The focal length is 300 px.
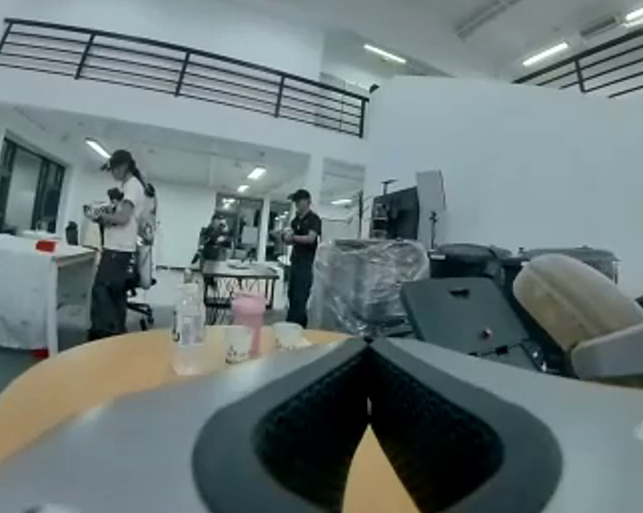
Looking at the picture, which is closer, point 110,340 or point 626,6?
point 110,340

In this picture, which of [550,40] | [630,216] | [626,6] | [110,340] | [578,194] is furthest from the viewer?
[550,40]

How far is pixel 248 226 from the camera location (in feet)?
24.205

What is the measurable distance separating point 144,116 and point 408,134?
11.796ft

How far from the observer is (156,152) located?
5.780 metres

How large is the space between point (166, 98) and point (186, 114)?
1.210 ft

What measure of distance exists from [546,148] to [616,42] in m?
2.977

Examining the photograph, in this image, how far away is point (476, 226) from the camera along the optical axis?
2.565 metres

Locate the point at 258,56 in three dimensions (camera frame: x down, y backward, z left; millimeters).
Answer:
(-3178, -4231, 1129)

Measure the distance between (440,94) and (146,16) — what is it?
4.501 m

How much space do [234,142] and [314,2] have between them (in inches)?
116.54

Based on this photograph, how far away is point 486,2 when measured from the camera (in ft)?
13.782

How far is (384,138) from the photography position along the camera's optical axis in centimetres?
412.8

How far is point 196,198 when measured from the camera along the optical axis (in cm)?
704.1

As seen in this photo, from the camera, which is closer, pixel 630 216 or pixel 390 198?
pixel 630 216

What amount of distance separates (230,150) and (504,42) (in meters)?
6.671

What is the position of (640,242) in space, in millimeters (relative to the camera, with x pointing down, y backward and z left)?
(18, -1320, -2020)

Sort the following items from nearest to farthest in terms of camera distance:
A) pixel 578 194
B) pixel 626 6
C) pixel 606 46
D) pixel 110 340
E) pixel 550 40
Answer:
pixel 110 340 → pixel 578 194 → pixel 606 46 → pixel 626 6 → pixel 550 40

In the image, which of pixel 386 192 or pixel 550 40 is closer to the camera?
pixel 386 192

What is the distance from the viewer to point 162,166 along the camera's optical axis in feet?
20.905

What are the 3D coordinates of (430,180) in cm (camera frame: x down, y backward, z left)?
(-70.1, -264.5, -102.2)

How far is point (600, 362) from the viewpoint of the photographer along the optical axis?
0.446 ft

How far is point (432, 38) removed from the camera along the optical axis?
519.5 centimetres
